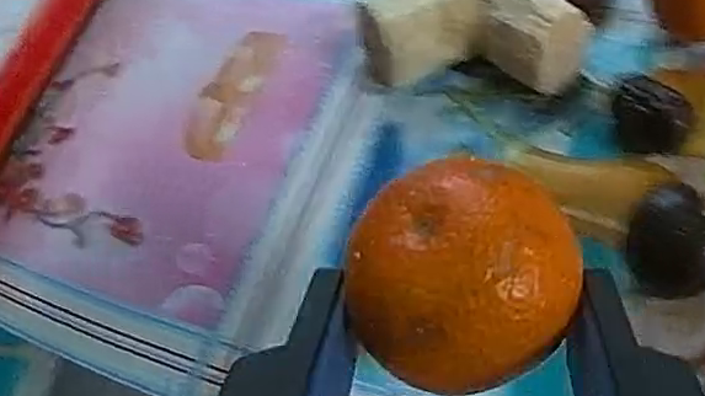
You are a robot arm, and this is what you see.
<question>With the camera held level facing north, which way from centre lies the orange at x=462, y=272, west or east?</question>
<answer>east</answer>
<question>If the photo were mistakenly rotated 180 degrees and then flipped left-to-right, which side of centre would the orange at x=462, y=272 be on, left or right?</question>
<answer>right</answer>
